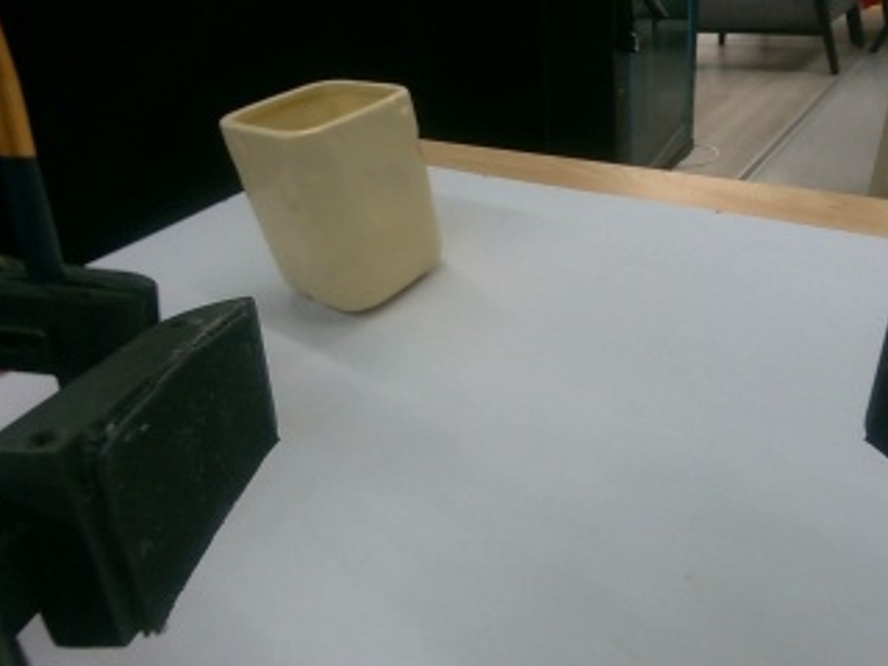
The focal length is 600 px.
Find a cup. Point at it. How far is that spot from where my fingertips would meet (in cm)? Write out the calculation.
Where the fingertips would meet: at (573, 379), depth ≈ 11.2 cm
Cup: at (334, 190), depth ≈ 30.5 cm
Forward = object depth - fingertip depth = 30.5 - 11.2 = 19.3 cm
Right of the fingertips ≈ -10.6 cm
Down from the fingertips ≈ -8.2 cm
Total distance = √(forward² + right² + down²) = √(19.3² + (-10.6)² + (-8.2)²) = 23.5 cm
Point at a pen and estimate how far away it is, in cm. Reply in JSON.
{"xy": [4, 126], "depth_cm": 14.7}
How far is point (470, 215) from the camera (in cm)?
45.3
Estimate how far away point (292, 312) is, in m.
0.371
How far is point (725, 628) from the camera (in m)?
0.188
